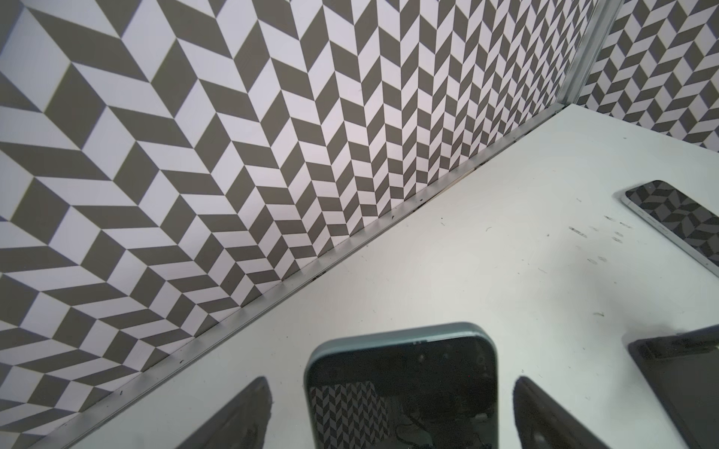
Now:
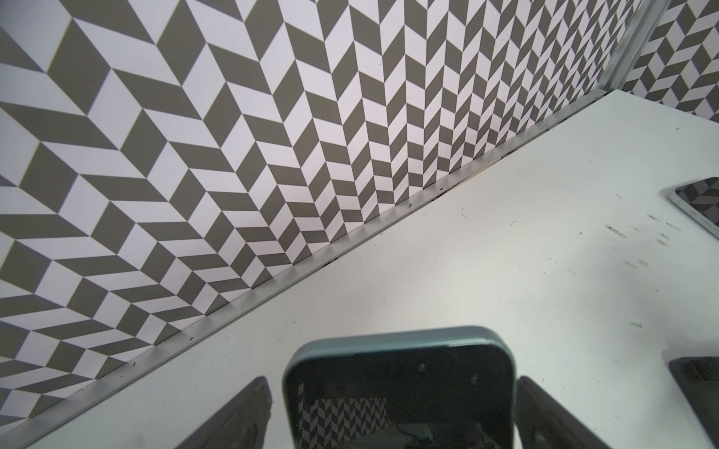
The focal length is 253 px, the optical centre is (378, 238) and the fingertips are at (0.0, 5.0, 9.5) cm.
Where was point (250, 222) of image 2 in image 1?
[239, 242]
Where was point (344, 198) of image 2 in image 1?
[330, 213]
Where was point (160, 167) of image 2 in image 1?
[151, 194]
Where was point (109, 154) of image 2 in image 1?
[102, 185]
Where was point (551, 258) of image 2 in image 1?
[524, 259]
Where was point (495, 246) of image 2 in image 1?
[473, 251]
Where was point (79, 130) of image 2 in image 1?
[73, 164]
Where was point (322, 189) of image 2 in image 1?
[308, 206]
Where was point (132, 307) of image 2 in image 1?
[120, 333]
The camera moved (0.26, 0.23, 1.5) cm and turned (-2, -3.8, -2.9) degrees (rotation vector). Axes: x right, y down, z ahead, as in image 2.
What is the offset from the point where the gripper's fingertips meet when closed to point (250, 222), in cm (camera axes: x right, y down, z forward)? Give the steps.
Match in image 1: (239, 242)
Lens distortion: small
Without the rotation = (239, 242) rotated by (2, 3.8, 2.9) degrees = (260, 227)
Shift in x = 260 - 250 = 10 px
Pixels from centre = 260 - 378 = -118 px
Depth = (focal length · move right - pixels from centre · move ahead) / shift = (253 · 0.26 - (-118) · 1.5) / 10 = (65.78 - (-177)) / 10 = 242.78 / 10 = 24.3 cm
Right of the camera ≈ -12.5 cm
Down from the camera ≈ -1.4 cm
Offset = (right, down, depth) - fingertips = (-12.5, -1.4, 24.3) - (0.0, 5.0, 9.5) = (-12.5, -6.4, 14.8) cm
Between the fingers? no
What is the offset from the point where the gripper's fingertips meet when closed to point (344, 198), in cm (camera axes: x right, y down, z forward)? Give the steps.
Match in image 1: (330, 213)
Lens distortion: small
Without the rotation = (330, 213) rotated by (2, 3.8, 2.9) degrees = (349, 202)
Shift in x = 349 - 344 = 5 px, too small to triangulate
Estimated depth ≈ 28.7 cm
Right of the camera ≈ -3.9 cm
Down from the camera ≈ -4.2 cm
Offset = (right, down, depth) - fingertips = (-3.9, -4.2, 28.7) - (0.0, 5.0, 9.5) = (-3.9, -9.2, 19.2) cm
Between the fingers? no
